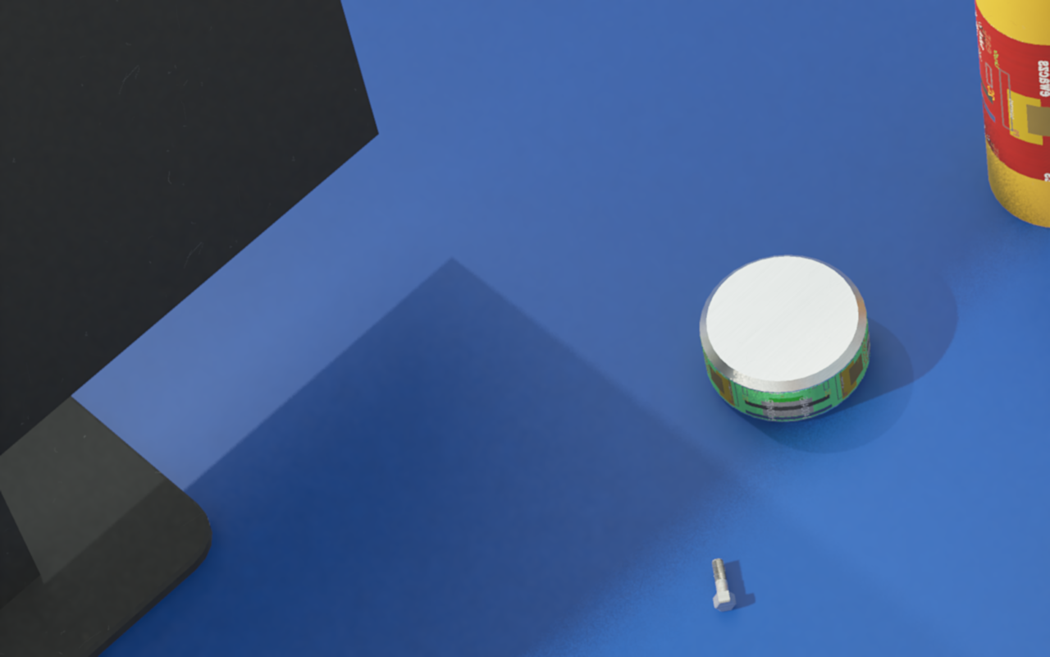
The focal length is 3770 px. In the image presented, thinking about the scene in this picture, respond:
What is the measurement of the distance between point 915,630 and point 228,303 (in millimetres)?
422

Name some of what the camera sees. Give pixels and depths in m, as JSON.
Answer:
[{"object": "bolt", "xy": [722, 587], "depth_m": 1.857}]

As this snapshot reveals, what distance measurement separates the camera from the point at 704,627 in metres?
1.85

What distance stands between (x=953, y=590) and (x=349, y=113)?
394mm

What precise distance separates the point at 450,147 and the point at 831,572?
1.138ft

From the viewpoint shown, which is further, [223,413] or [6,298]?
[223,413]

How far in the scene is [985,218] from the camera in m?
1.97

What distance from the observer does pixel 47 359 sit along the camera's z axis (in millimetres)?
1869

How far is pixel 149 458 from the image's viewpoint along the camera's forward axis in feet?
6.44

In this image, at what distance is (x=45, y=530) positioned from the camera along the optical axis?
1.93 meters

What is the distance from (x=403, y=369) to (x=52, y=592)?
0.22m

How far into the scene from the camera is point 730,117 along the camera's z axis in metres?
2.04

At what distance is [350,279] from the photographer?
2.01 metres

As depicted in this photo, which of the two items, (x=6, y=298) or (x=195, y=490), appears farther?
(x=195, y=490)

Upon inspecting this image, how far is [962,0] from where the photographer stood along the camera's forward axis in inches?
81.05

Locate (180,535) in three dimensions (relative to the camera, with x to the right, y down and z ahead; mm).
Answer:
(-175, 105, 1919)

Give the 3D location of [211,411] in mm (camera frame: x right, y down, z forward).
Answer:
(-164, 44, 1973)
